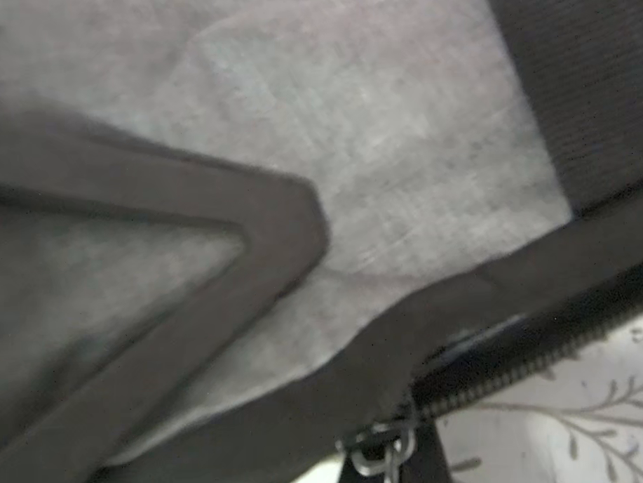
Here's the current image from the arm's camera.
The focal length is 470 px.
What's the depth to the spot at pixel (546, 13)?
2.5 inches
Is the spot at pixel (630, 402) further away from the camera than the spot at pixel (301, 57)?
yes
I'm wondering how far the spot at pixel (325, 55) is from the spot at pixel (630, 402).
3.6 inches
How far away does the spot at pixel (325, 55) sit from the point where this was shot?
2.9 inches
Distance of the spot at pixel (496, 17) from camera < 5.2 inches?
yes
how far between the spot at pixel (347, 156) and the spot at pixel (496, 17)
1.2 inches
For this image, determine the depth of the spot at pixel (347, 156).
2.9 inches
